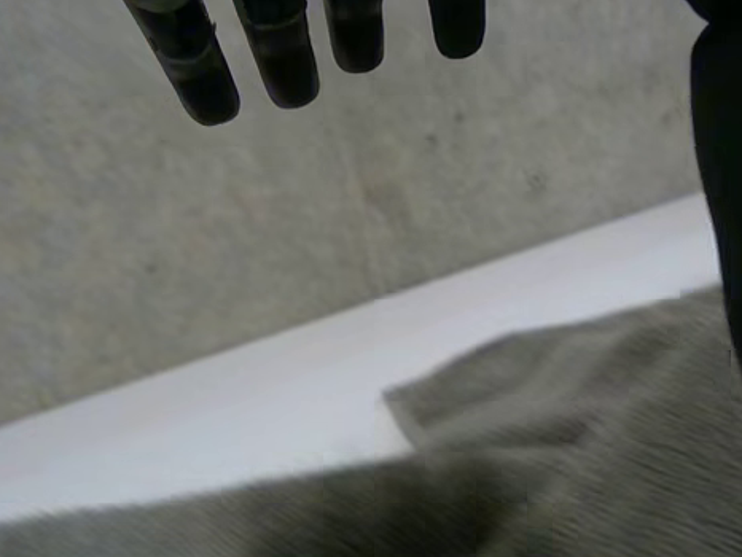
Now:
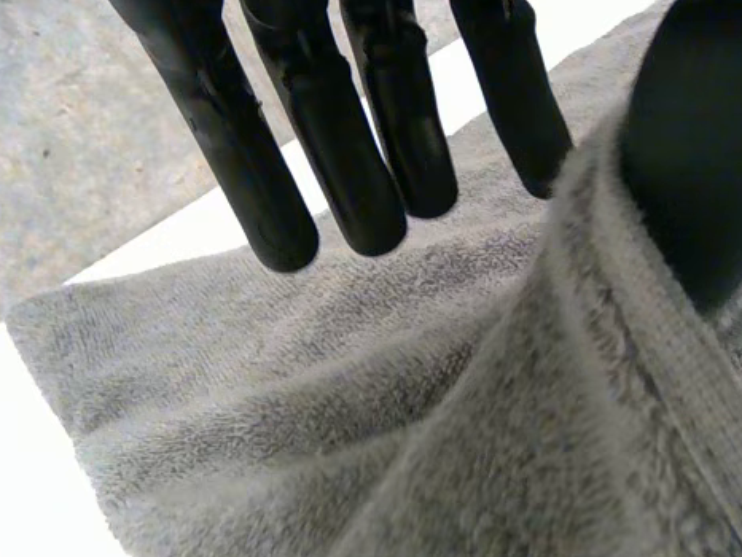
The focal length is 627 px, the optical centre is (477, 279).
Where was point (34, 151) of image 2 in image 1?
[141, 266]
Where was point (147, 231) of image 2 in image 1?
[211, 356]
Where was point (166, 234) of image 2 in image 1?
[224, 365]
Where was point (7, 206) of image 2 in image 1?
[102, 307]
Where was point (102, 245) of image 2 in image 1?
[168, 359]
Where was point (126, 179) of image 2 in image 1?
[209, 305]
